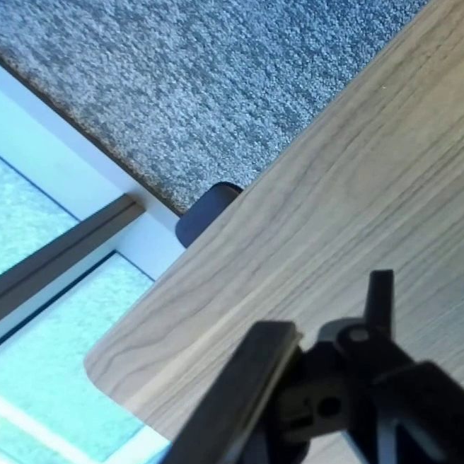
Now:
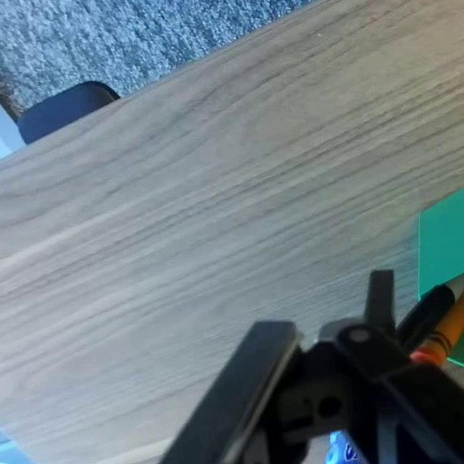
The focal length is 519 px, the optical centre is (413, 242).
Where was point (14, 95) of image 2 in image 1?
[174, 195]
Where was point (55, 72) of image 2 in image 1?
[198, 167]
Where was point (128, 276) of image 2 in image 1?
hidden
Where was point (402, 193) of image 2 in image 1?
out of view
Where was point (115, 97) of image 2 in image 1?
[239, 191]
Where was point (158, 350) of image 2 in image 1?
hidden
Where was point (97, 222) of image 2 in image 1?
[251, 298]
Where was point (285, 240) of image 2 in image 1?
[406, 277]
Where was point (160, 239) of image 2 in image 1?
[303, 300]
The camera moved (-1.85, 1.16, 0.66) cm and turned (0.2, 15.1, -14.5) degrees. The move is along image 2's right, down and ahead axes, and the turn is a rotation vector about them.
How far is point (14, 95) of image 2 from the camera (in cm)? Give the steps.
In image 1: (174, 195)
Lens distortion: small
With the camera's turn undone = (174, 195) rotated by (-0.2, -15.1, 14.5) degrees = (7, 101)
Parallax in x = 7 - 14 = -7 px, too small to triangulate
Depth by eye ≈ 104.0 cm
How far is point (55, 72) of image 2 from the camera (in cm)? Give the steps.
In image 1: (198, 167)
Lens distortion: small
With the camera's turn undone = (198, 167) rotated by (-0.2, -15.1, 14.5) degrees = (47, 79)
Parallax in x = 47 - 55 = -8 px, too small to triangulate
Depth by eye ≈ 101.9 cm
